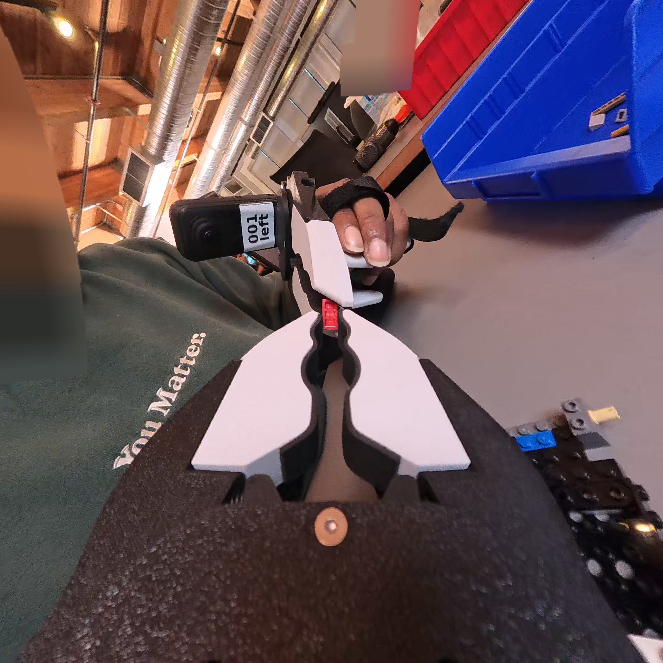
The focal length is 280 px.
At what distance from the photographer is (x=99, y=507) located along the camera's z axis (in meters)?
0.182

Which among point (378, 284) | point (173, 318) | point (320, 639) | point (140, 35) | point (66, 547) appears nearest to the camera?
point (320, 639)

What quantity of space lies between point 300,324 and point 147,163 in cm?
451.6

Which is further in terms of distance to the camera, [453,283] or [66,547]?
[453,283]

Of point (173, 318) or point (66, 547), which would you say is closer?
point (66, 547)

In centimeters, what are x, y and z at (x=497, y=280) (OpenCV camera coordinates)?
(13.4, -4.1, 22.5)

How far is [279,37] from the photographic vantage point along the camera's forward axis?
431.4 cm

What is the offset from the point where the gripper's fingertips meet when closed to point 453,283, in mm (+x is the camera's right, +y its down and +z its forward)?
(118, -38, 124)

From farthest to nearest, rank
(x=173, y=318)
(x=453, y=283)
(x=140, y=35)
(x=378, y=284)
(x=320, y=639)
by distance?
1. (x=140, y=35)
2. (x=378, y=284)
3. (x=173, y=318)
4. (x=453, y=283)
5. (x=320, y=639)

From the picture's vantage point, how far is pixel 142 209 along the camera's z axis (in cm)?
389.2

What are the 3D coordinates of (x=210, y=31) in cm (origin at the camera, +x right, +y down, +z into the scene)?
(-122.9, -305.4, 283.2)

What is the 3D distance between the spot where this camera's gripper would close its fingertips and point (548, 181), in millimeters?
175

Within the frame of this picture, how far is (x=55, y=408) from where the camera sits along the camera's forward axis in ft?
0.657

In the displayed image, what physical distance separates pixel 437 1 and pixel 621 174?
1341mm

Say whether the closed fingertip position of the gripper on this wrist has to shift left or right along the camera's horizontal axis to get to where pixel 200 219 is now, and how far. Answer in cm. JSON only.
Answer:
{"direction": "left", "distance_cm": 9.8}

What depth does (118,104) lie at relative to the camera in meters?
3.086

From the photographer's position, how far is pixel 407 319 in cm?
29.6

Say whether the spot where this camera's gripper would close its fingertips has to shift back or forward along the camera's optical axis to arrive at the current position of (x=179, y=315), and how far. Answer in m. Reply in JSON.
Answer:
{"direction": "forward", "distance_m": 0.153}

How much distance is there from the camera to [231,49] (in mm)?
4200

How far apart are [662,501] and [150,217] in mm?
5257

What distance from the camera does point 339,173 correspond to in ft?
3.778

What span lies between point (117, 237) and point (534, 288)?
5.603 metres

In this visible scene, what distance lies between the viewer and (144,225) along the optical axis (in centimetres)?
418.2

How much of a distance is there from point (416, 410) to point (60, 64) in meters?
4.411

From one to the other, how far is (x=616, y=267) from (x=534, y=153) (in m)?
0.206

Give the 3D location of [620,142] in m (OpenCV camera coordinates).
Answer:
(0.142, -0.093, 0.137)
